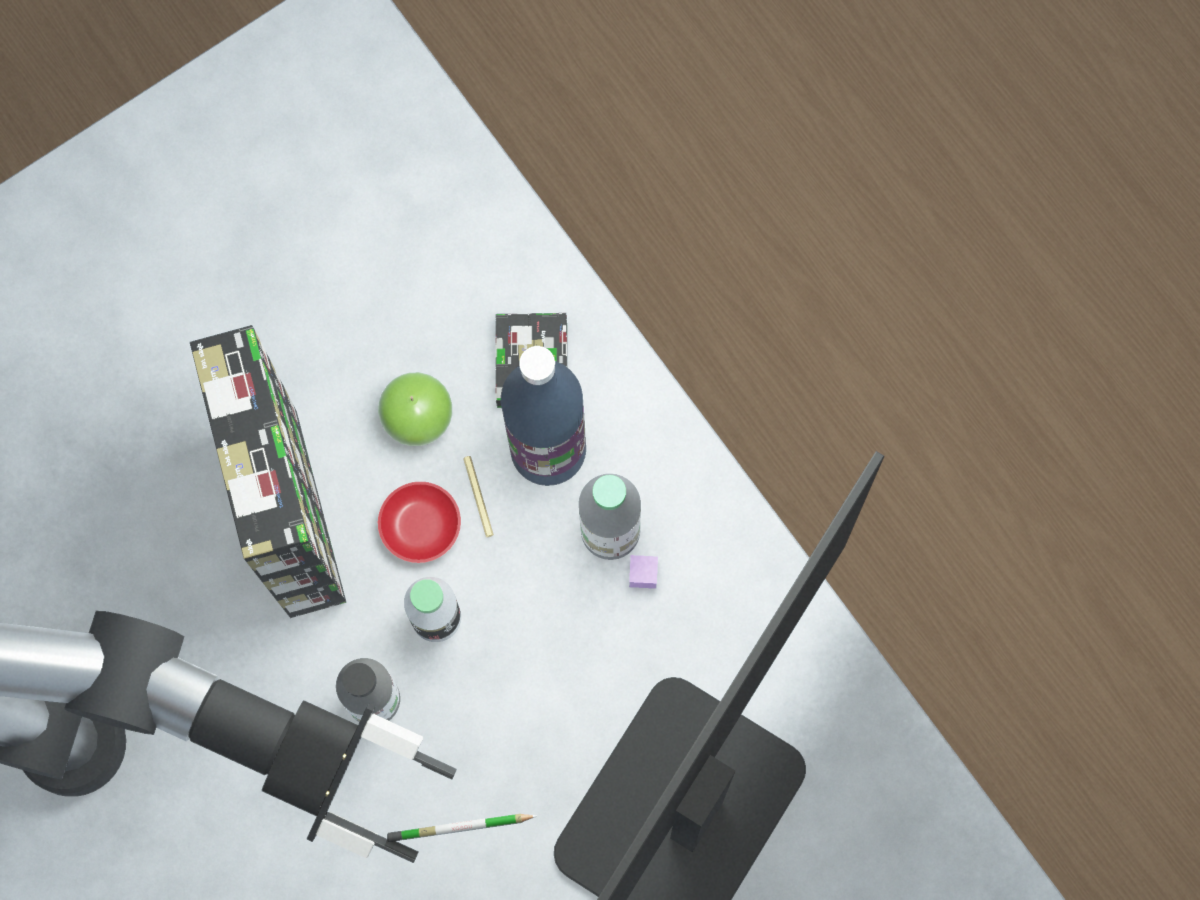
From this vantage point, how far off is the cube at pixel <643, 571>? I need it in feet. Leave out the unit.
7.4
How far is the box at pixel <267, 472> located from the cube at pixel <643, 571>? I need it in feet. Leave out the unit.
1.4
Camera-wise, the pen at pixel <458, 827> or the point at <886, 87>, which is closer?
pen at pixel <458, 827>
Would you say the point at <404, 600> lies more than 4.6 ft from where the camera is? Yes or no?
Yes.
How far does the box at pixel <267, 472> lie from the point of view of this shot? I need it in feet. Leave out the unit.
6.6
